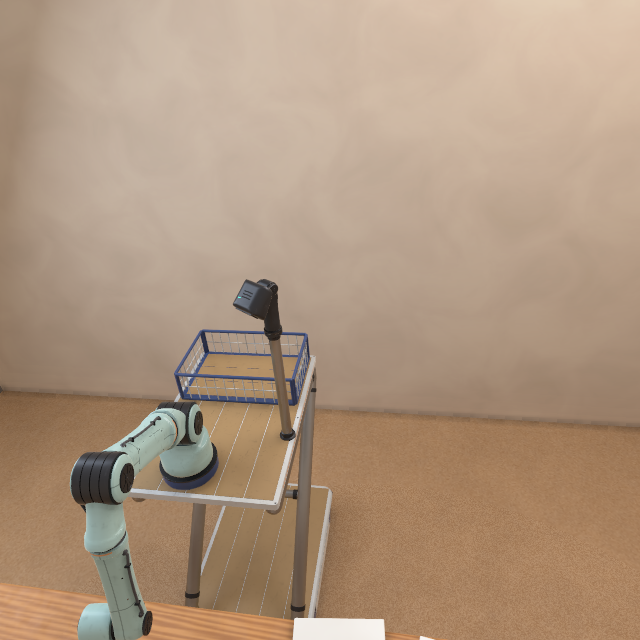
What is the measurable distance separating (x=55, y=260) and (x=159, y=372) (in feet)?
2.908

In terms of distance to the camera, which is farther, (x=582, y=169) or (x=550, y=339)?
(x=550, y=339)

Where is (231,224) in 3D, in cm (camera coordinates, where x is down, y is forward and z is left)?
(-48.0, 251.9, 44.5)

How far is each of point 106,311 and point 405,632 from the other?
2267mm

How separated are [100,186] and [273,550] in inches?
75.90

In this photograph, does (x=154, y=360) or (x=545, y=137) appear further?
(x=154, y=360)

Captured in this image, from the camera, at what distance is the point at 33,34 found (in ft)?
7.100

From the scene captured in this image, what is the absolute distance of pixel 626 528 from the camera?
7.619ft

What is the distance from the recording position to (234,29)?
203.7cm

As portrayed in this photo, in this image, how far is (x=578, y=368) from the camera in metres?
2.679

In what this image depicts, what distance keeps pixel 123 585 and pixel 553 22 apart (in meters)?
2.251

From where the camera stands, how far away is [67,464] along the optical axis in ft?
9.415

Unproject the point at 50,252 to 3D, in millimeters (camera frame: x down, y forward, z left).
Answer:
(-374, 2779, 1494)

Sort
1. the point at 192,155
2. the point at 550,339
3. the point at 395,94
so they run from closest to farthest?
1. the point at 395,94
2. the point at 192,155
3. the point at 550,339

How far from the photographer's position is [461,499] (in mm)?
2509

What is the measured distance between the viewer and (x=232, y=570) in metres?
2.124

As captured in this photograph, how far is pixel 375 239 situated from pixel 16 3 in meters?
1.840

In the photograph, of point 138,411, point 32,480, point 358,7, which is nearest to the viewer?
point 358,7

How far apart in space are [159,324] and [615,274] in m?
2.419

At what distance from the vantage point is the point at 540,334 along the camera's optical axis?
8.530ft

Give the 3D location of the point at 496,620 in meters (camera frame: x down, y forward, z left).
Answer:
(1.213, 2.024, -0.713)

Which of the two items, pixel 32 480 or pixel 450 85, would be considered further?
pixel 32 480

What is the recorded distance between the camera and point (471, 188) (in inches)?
88.35
